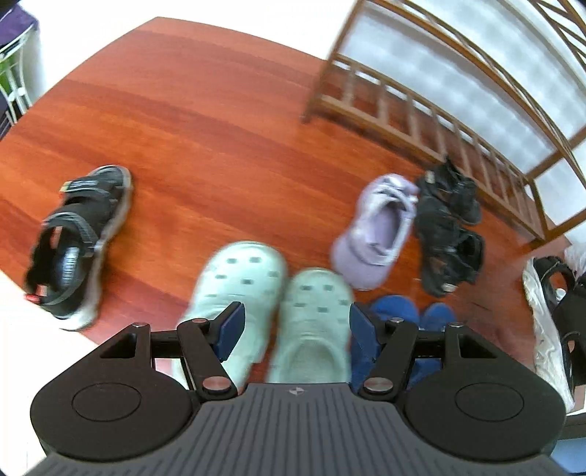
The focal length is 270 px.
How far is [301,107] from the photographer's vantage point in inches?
18.18

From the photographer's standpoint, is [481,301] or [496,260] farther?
[496,260]

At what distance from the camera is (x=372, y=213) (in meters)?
0.31

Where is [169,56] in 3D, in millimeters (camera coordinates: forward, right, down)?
(429, -271, -383)

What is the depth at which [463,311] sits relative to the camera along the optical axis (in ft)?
1.27

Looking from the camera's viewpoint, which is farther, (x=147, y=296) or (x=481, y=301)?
(x=481, y=301)

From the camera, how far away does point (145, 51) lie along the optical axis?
1.381ft

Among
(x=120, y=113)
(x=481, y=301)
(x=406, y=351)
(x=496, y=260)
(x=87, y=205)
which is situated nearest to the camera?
(x=406, y=351)

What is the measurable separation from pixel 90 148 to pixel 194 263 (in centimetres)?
25.0

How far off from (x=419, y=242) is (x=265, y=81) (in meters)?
0.41

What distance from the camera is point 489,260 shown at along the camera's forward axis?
46.4 centimetres

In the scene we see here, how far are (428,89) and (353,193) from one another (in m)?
0.42

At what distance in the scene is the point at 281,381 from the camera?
0.23 metres

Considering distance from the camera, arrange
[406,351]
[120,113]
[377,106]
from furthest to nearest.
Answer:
[377,106], [120,113], [406,351]

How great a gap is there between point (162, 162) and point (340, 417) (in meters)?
0.37

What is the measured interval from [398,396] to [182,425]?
2.04 inches

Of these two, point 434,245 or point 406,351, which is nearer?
point 406,351

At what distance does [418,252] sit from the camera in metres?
0.40

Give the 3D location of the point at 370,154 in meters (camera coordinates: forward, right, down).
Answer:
(0.463, 0.125, -0.154)

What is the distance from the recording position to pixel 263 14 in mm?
493

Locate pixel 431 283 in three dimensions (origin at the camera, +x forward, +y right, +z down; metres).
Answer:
(0.361, 0.188, 0.060)

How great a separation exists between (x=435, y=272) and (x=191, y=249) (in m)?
0.32

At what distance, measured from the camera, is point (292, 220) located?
0.35 metres
